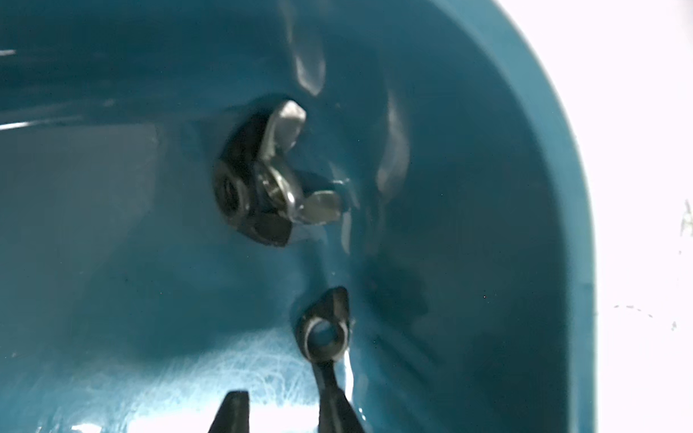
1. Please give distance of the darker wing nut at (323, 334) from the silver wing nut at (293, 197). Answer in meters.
about 0.044 meters
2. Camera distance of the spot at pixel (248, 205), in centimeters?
about 9.8 centimeters
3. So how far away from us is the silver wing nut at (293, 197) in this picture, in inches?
about 3.9 inches
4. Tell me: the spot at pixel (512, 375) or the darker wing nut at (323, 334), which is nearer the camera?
the spot at pixel (512, 375)
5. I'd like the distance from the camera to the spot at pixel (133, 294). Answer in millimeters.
about 98 millimeters
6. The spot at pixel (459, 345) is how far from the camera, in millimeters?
about 88 millimeters
